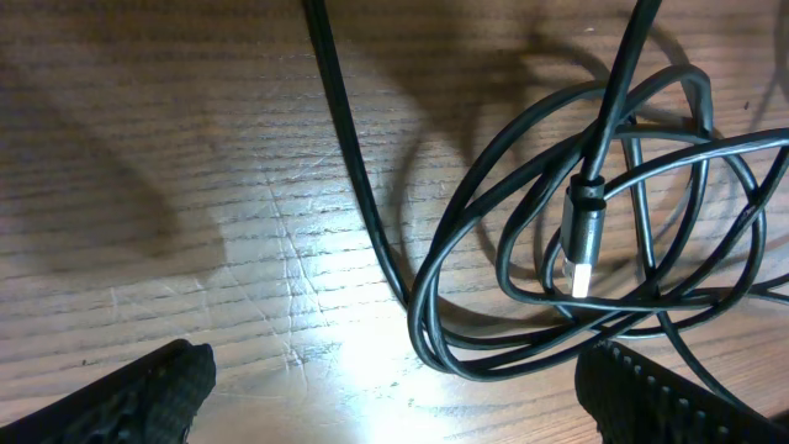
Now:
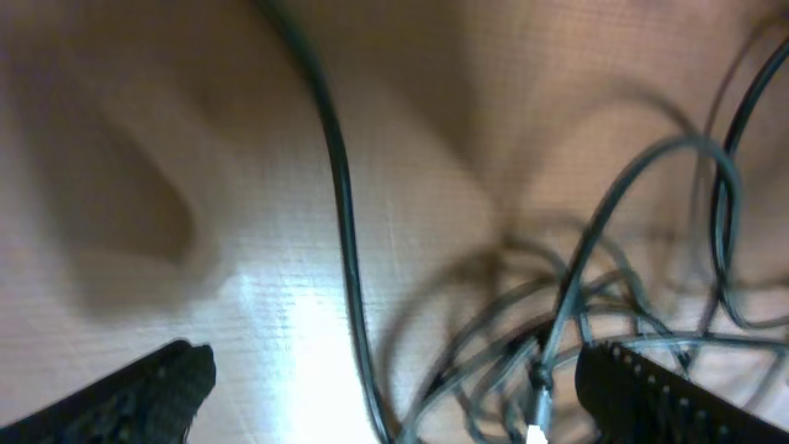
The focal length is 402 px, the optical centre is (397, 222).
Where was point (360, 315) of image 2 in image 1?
[357, 152]
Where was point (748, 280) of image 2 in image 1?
out of view
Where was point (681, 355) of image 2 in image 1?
[750, 192]
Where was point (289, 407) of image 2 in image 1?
[292, 269]
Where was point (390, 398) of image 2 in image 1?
[405, 254]
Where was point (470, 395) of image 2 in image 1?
[500, 247]
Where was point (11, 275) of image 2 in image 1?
out of view
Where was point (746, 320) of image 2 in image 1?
out of view
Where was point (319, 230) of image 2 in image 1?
[284, 35]
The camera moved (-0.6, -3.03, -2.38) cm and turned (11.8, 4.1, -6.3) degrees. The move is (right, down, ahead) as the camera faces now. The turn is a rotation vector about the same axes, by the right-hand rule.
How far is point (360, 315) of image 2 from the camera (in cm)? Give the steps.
Match in image 1: (357, 152)
Lens distortion: small
With the camera's turn undone = (357, 152) rotated by (-11.8, -4.1, 6.3) degrees = (332, 230)
Parallax in y = 230 − 315 = -85 px
Pixels from centre = 230 − 222 = 8 px
Depth = (focal length × move down − pixels from centre × move ahead) / parallax = (402 × (-3.03) − 8 × (-2.38)) / (-85) = (-1218.06 − (-19.04)) / (-85) = -1199.02 / (-85) = 14.1 cm
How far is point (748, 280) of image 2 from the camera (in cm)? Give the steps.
Match in image 1: out of view, so can't triangulate
Depth by eye ≈ 21.3 cm
